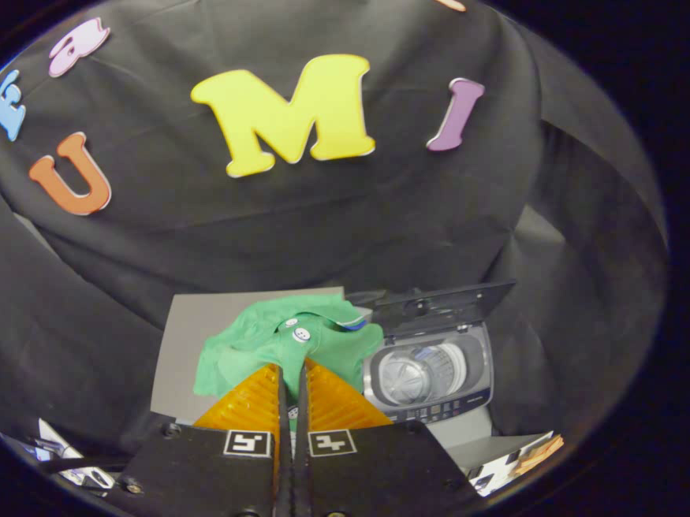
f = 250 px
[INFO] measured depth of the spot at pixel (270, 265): 36.0 in
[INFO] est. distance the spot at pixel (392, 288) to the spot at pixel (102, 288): 54.2 in
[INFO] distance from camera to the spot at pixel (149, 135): 14.3 in
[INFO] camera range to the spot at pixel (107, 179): 15.6 in
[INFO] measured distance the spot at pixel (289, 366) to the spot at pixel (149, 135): 23.2 in
